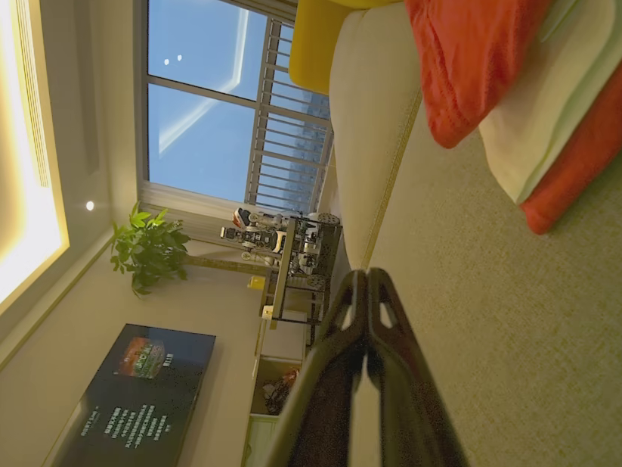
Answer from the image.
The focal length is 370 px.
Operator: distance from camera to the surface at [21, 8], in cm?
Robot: 249.9
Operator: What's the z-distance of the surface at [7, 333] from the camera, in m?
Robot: 3.068
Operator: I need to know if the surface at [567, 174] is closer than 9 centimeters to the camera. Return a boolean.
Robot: false
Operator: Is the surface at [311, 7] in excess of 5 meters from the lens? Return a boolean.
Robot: false
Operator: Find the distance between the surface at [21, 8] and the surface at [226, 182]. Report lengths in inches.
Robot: 92.0
